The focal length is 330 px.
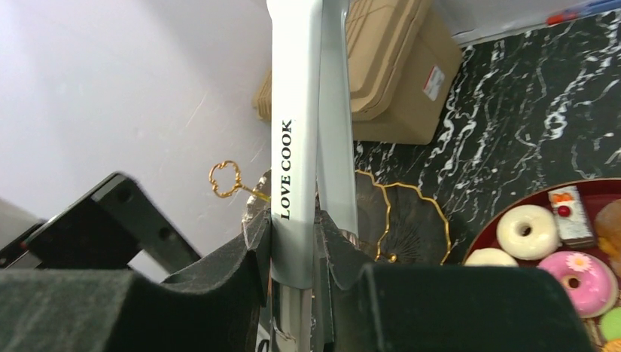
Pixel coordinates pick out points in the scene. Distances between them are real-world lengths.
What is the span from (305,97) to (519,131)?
0.487 metres

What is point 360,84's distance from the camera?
491 millimetres

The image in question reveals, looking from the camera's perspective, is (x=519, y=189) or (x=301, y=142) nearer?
(x=301, y=142)

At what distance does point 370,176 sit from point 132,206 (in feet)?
1.176

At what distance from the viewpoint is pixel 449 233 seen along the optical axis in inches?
20.17

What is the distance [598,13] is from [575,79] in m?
0.108

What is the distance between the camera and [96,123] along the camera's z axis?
681 millimetres

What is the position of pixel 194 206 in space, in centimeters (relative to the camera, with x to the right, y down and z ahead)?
(-28.9, 7.7, 81.0)

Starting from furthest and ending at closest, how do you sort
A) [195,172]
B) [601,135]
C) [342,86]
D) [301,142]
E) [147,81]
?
[195,172] → [147,81] → [601,135] → [342,86] → [301,142]

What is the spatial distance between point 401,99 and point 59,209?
70.6 centimetres

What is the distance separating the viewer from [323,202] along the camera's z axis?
17.1 cm

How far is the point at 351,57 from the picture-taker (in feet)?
1.738

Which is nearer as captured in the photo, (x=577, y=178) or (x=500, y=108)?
(x=577, y=178)

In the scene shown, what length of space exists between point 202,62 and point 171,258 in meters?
0.689

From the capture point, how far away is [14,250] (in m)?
0.173

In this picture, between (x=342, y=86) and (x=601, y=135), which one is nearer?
(x=342, y=86)

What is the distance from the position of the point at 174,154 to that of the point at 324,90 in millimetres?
702

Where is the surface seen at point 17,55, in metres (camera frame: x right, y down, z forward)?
(-0.549, -0.226, 0.605)

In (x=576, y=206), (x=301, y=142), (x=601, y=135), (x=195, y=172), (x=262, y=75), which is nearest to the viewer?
(x=301, y=142)

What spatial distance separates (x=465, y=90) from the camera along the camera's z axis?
60.1cm

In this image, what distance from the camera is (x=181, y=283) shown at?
0.068 metres

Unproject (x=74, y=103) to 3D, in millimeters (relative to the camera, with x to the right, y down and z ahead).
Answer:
(-481, -148, 658)

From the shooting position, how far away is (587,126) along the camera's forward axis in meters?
0.424
